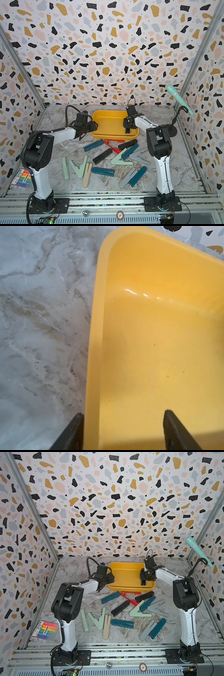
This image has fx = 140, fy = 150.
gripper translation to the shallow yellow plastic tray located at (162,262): 1.7 in to the right, 3.5 in up and 4.1 in forward
